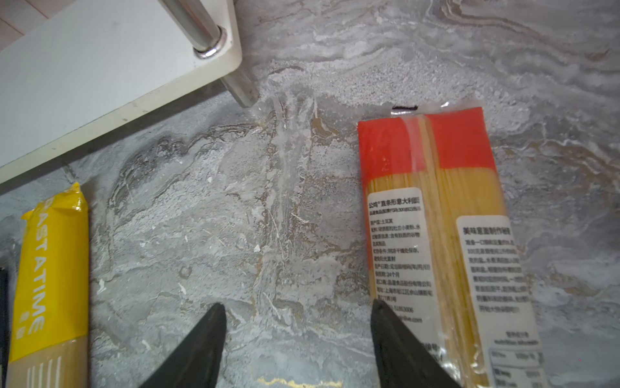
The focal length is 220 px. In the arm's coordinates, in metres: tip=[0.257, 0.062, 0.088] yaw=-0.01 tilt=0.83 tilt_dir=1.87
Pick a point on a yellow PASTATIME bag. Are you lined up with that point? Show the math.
Yellow PASTATIME bag: pixel (48, 359)
Going straight down, the gripper lands at: (324, 292)
Error right in the picture ≈ -0.239 m
Error up in the picture ≈ -0.054 m
Picture right, in the arm's axes = (cos(yaw), sin(yaw)) = (cos(-0.01), sin(-0.01)) = (1.000, -0.010)
Picture up, in the arm's axes = (-sin(yaw), cos(yaw)) = (0.010, 1.000)
Move = error right × picture right + error up × picture up = -0.239 × (1.000, -0.010) + (-0.054) × (0.010, 1.000) = (-0.240, -0.052) m
New position = tip + move = (0.257, 0.062) + (-0.240, -0.052) = (0.017, 0.010) m
Distance to move = √((-0.240)² + (-0.052)²) = 0.246 m
Lined up (within 0.02 m)? 0.246 ≥ 0.02, so no
